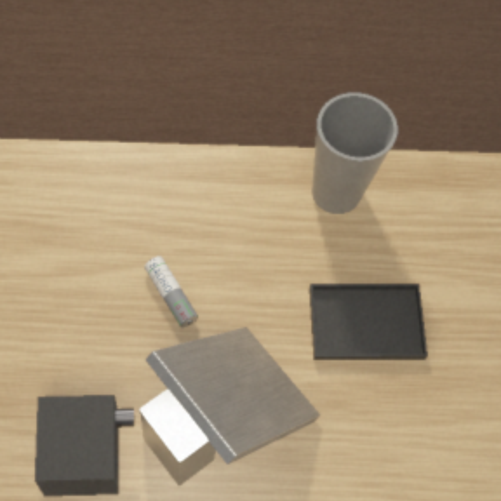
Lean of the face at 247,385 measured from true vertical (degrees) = 45°
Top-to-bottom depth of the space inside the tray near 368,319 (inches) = 0.3 inches
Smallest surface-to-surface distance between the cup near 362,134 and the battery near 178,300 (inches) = 6.0 inches
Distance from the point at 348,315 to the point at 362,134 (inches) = 6.3 inches
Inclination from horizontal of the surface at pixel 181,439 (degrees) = 0°
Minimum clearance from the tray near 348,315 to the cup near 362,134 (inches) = 2.9 inches
